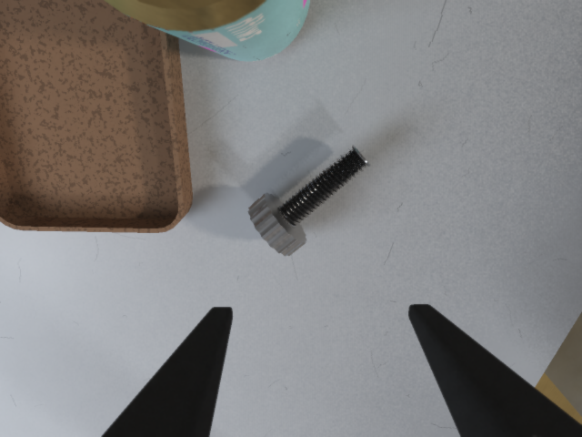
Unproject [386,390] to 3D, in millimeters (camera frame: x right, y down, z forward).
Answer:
(76, 135, 279)

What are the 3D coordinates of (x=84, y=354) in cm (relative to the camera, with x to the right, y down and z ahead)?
(-16.1, 10.6, 27.5)

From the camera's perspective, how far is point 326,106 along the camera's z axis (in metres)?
0.21

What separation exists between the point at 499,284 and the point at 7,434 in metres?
0.42

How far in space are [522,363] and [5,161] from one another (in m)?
0.38

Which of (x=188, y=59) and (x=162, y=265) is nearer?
(x=188, y=59)

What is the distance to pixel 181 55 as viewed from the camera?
199mm

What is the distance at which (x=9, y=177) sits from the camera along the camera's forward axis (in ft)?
0.73

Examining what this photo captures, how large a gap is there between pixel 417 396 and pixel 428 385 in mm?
13

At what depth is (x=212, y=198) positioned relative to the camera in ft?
0.75

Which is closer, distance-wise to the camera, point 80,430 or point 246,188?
point 246,188

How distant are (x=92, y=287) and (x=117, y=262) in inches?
1.17

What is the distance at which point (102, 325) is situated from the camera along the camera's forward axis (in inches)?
10.44

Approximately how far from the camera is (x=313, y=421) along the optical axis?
0.29 m

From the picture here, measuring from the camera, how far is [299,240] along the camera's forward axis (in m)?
0.20

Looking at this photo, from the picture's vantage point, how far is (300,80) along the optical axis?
0.663 ft

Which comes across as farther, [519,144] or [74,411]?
[74,411]
